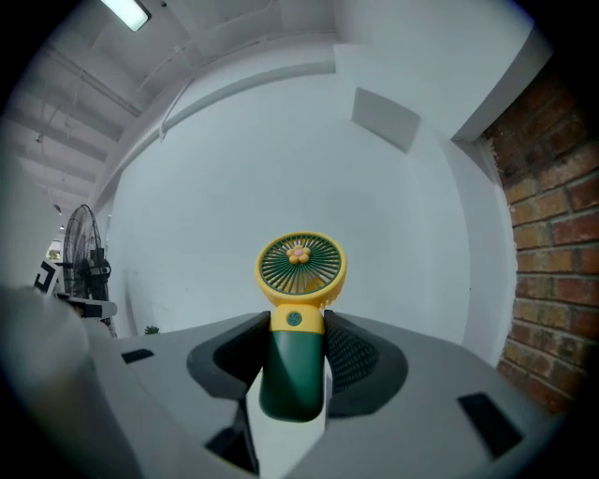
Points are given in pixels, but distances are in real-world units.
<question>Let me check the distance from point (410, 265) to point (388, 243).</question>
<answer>8.8cm.</answer>
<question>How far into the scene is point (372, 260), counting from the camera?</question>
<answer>34.8cm.</answer>
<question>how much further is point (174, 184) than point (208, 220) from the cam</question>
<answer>7.0cm.</answer>
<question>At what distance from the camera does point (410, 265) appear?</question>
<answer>32.6cm.</answer>
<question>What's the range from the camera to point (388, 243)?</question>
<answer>34.4cm.</answer>
